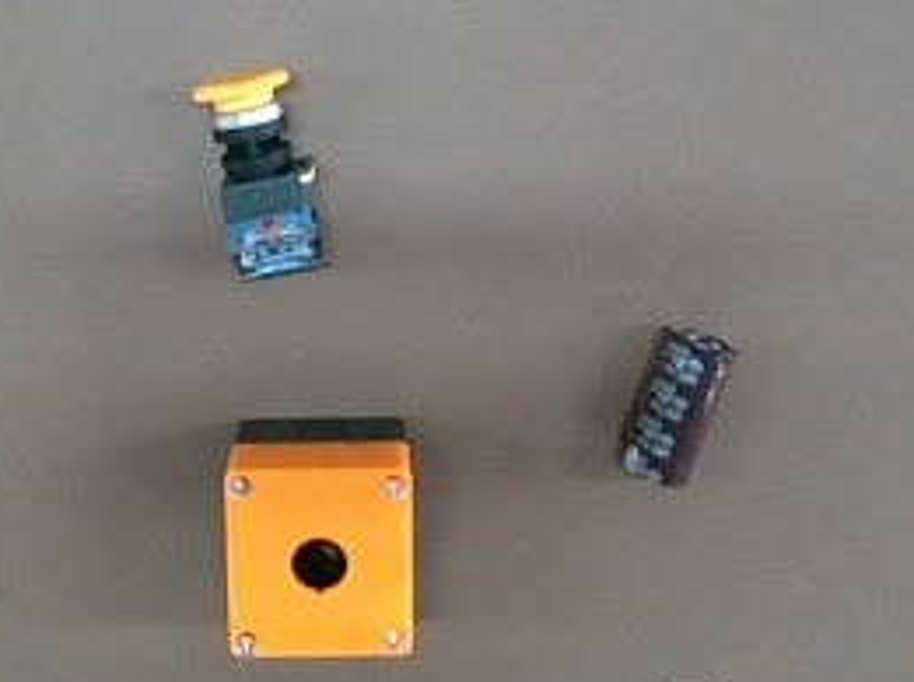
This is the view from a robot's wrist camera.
**Quick one: is the orange box under 90 millimeters wide?**
Yep.

